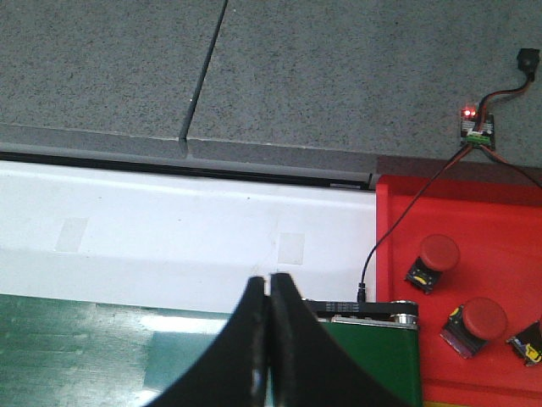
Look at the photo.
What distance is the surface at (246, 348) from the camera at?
Approximately 7.8 cm.
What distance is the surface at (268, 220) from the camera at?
Approximately 52.6 cm.
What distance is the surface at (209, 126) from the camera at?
Approximately 48.4 cm.
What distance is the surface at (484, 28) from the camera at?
Approximately 54.7 cm.
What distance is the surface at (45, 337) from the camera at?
Approximately 39.7 cm.
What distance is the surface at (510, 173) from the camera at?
Approximately 45.0 cm.
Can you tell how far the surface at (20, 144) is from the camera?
Approximately 57.0 cm.
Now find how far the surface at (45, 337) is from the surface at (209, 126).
Approximately 27.0 cm.
